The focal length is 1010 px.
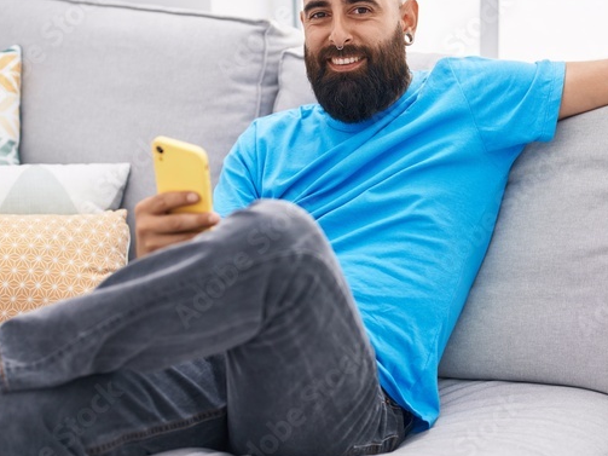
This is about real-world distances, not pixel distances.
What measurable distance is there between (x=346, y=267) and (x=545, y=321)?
13.8 inches

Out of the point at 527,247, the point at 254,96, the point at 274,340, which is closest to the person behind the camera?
the point at 274,340

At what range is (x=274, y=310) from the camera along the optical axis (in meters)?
1.29

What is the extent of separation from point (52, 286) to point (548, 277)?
926mm

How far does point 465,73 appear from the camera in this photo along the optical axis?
1774mm

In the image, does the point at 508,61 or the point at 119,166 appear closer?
the point at 508,61

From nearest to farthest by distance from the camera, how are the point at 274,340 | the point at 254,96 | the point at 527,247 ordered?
1. the point at 274,340
2. the point at 527,247
3. the point at 254,96

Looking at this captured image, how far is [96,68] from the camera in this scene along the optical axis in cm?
230

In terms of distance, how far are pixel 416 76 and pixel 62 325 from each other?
869 mm

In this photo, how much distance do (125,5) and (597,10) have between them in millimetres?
1070

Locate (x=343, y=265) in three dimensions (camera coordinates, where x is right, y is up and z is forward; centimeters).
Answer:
(7, -6, 165)

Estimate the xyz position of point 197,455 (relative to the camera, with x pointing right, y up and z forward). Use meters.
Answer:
(-0.15, -0.32, 1.43)

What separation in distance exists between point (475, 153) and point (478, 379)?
393mm

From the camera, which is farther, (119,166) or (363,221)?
(119,166)

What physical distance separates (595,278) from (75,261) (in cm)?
98

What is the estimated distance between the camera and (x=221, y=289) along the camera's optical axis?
1.25m

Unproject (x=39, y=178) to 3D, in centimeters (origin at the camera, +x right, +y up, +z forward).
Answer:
(-55, 10, 215)

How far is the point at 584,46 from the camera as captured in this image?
2.19 m

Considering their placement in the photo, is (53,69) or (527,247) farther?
(53,69)

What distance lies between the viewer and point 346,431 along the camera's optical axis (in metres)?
1.40

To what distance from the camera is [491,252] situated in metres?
1.74

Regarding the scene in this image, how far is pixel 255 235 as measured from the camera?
1245 millimetres

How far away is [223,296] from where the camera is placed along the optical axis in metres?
1.25
